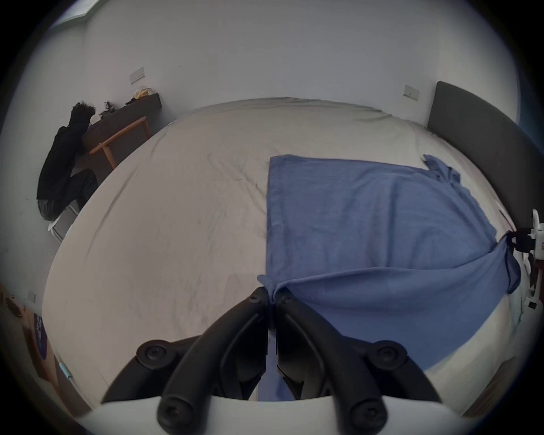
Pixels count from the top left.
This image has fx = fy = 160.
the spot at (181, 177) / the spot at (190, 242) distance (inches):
7.4
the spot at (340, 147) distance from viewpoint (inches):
14.7
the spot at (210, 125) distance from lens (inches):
21.7
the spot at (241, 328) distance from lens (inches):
2.5
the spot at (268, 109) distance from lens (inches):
26.2
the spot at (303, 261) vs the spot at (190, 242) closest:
spot at (303, 261)
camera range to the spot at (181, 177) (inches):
12.5
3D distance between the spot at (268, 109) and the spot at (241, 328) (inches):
32.9
